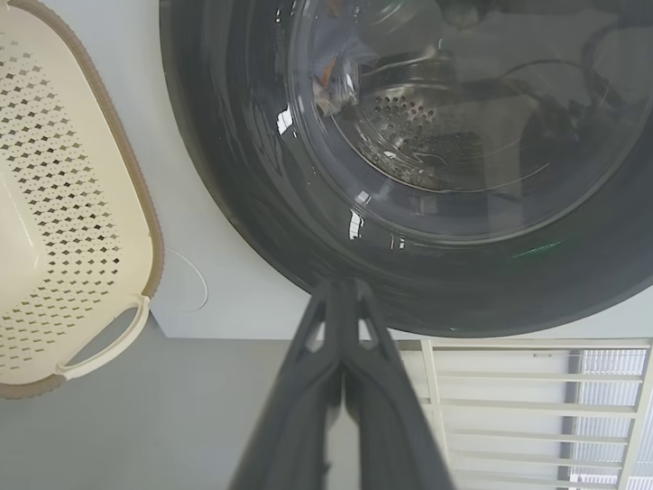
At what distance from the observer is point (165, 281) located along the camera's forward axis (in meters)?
0.56

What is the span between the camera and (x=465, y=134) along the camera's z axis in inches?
14.18

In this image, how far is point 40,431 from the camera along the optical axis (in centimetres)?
48.5

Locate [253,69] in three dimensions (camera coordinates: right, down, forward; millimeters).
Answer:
(-57, -142, 351)

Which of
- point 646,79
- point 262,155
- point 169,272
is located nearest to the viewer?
point 646,79

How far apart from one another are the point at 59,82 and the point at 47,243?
0.587 feet

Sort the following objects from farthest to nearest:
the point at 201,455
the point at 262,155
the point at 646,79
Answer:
the point at 201,455 > the point at 262,155 > the point at 646,79

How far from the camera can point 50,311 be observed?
1.465 ft

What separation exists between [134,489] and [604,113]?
2.229 feet

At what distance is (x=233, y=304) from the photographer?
552 mm

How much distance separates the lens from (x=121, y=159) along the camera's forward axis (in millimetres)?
440

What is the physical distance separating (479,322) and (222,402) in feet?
1.75

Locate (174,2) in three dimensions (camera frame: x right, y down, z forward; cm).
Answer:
(-11.5, -18.4, 32.7)

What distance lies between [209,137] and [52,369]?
0.738ft

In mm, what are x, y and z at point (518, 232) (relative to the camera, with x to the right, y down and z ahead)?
(171, -11, 381)

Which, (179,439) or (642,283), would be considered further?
(179,439)

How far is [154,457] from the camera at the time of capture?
63.6 centimetres

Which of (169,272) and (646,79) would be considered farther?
(169,272)

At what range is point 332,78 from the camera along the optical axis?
36.5 centimetres

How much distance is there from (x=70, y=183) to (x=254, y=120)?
225mm

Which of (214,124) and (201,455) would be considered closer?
(214,124)

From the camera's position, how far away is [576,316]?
38.1 centimetres

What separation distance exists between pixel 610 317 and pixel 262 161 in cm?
37.1
